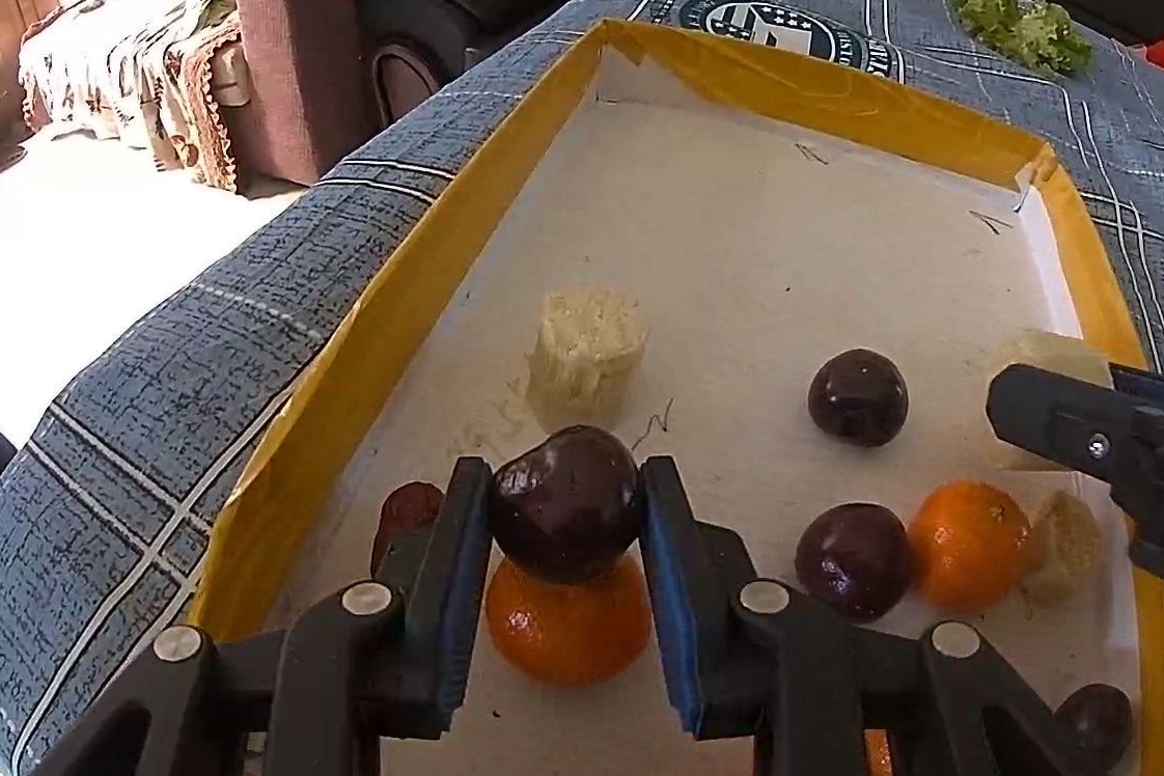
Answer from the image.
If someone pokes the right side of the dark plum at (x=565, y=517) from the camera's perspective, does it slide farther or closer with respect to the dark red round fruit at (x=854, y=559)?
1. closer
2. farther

2. farther

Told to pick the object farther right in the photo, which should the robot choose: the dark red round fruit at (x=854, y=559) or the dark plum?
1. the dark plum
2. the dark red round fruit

2. the dark red round fruit

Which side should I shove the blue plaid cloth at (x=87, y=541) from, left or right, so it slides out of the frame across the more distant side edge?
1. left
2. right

1. left

